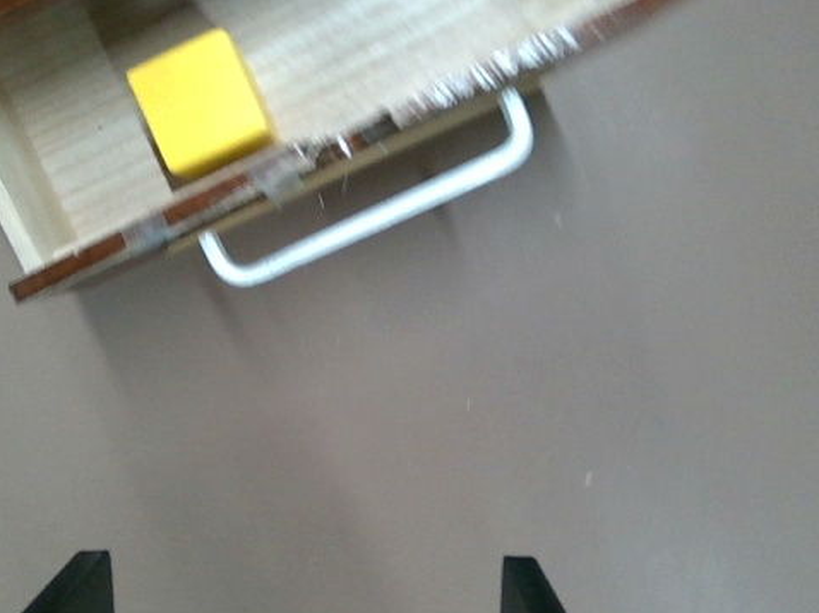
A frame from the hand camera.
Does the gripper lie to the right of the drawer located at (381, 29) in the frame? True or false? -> False.
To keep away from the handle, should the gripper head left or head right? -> Left.
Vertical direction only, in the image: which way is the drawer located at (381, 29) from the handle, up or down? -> Up.
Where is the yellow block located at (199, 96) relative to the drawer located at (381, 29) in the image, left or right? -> Left.
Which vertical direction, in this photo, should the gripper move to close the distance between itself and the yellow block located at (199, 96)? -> Up.
